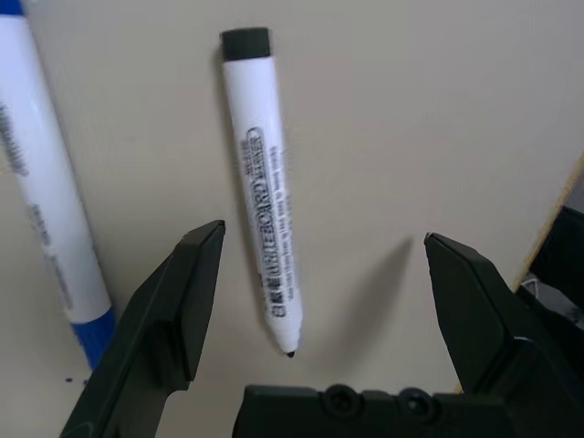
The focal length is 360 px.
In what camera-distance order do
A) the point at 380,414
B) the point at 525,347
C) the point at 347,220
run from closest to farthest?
the point at 380,414
the point at 525,347
the point at 347,220

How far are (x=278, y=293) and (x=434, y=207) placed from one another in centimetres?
7.7

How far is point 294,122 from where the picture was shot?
0.438 feet

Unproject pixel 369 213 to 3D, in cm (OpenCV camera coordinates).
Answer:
(3.3, -0.3, 15.3)

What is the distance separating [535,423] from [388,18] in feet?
0.408

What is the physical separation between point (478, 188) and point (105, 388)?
15.4cm

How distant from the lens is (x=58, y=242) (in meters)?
0.132

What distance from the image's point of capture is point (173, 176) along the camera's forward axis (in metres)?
0.135

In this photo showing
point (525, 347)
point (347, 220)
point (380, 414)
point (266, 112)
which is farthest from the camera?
point (347, 220)

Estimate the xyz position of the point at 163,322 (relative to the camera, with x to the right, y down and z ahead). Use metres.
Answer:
(-0.026, 0.021, 0.075)

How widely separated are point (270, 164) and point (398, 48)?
0.203 ft

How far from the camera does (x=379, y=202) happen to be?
15.2 centimetres

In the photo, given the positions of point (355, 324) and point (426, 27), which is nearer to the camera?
point (426, 27)

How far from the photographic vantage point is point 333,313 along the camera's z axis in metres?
0.172

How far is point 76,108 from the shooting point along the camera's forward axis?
4.75 inches

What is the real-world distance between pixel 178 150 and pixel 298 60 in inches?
2.11

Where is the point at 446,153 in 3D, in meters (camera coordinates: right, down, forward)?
(0.064, -0.028, 0.147)

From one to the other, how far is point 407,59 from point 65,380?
0.201 meters

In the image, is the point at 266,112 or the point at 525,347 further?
the point at 266,112

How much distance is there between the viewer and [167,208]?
0.140 meters

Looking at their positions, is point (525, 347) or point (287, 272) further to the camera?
point (287, 272)

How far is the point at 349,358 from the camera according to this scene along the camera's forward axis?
0.185 meters

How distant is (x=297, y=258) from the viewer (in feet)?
0.515
